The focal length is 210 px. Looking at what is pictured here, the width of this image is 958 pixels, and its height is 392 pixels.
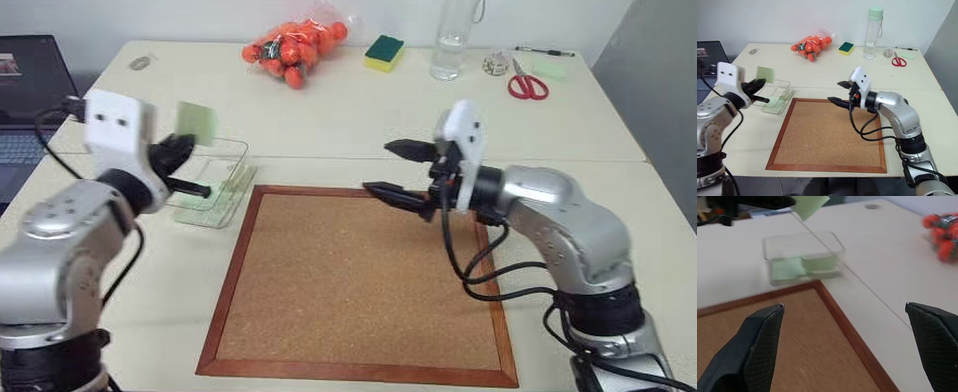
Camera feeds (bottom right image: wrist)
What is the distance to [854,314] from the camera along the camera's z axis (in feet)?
1.062

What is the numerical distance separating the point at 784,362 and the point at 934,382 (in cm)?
19.3

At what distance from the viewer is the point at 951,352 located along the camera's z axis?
6.8 centimetres

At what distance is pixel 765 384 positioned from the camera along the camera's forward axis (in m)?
0.074

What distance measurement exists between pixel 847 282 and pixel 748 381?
0.339 meters

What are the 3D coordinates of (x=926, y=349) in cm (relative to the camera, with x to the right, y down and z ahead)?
(4.1, 2.3, 8.5)

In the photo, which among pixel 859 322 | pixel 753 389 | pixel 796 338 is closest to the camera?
pixel 753 389

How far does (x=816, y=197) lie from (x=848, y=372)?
9.04 inches

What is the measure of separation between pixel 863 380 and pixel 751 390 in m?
0.189

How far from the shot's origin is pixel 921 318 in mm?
89

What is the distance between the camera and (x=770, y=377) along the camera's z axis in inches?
3.22

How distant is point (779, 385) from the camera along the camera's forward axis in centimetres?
22.1

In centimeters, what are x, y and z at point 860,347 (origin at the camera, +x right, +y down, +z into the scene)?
(4.1, 6.7, 25.9)

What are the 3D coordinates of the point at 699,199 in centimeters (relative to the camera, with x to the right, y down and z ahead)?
(-15.0, -11.1, 23.6)

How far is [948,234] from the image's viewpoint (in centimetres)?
43.1

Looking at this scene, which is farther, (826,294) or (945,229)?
(945,229)

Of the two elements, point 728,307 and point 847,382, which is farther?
point 728,307

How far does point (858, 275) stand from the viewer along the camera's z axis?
1.344ft

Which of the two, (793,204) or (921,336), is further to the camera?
(793,204)

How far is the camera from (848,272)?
0.418 m

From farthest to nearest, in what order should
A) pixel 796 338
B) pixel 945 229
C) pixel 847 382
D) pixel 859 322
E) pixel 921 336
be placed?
pixel 945 229, pixel 859 322, pixel 796 338, pixel 847 382, pixel 921 336

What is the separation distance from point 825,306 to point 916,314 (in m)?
0.230

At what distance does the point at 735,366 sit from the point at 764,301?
276 millimetres
